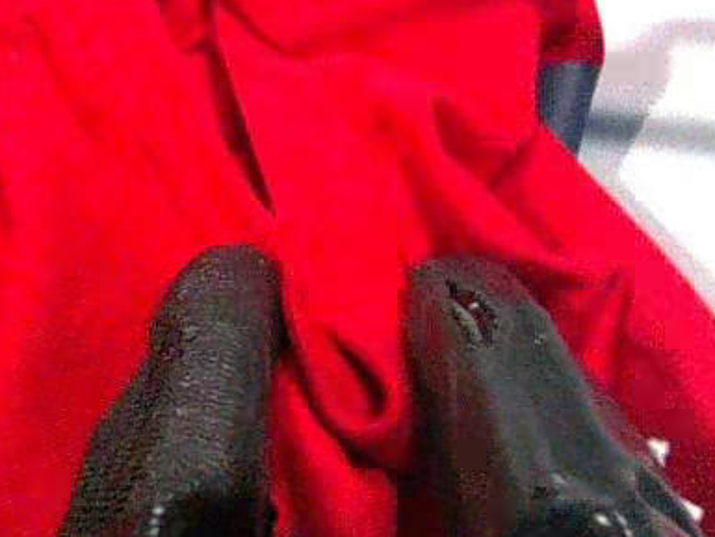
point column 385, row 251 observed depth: 3.8 in
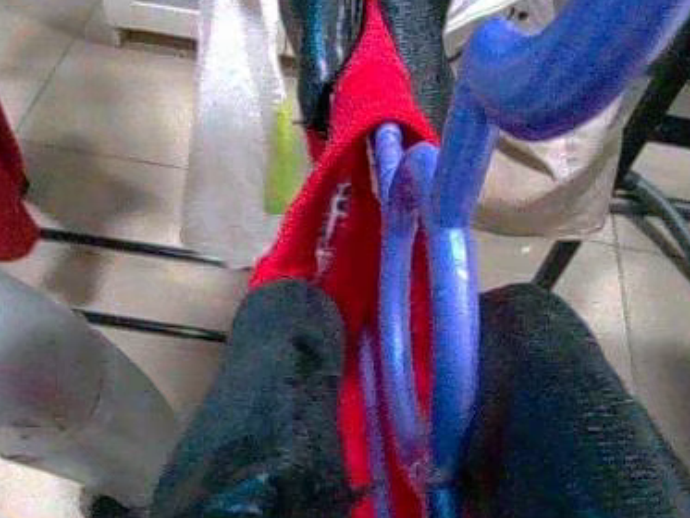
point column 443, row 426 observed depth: 2.9 in
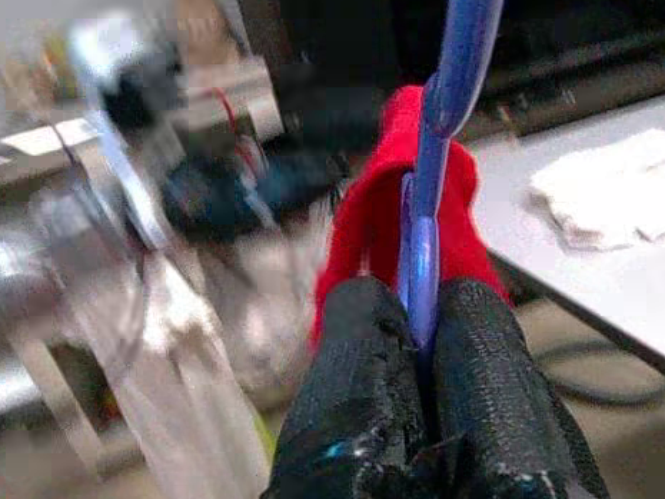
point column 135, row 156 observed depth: 10.8 in
